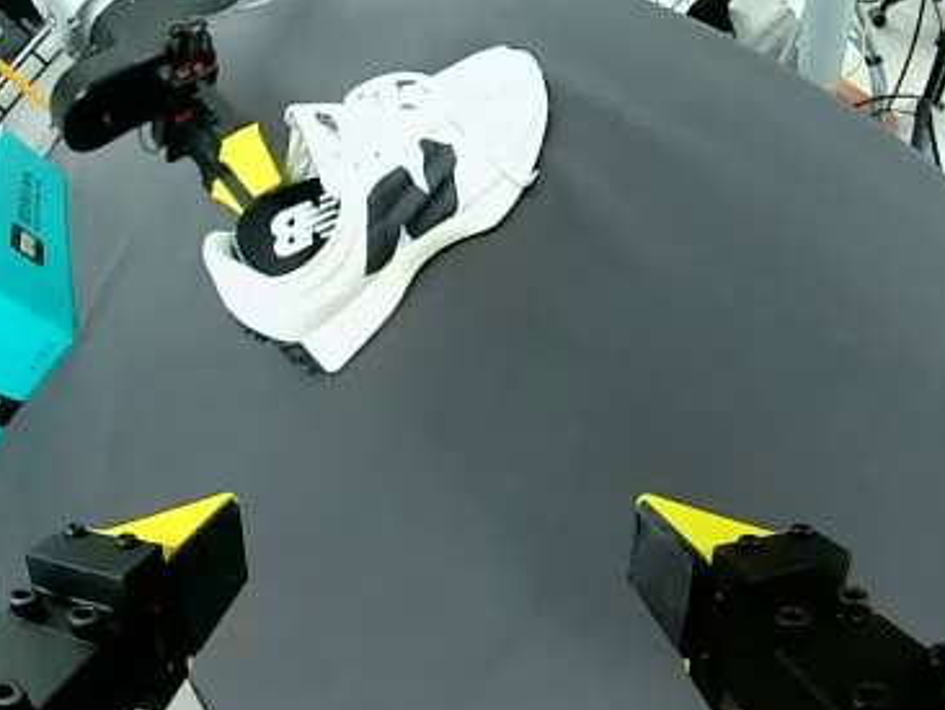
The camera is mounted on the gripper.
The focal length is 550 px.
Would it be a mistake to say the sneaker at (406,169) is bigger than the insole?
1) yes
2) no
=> 2
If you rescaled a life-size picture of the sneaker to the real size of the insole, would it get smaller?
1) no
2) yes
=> 2
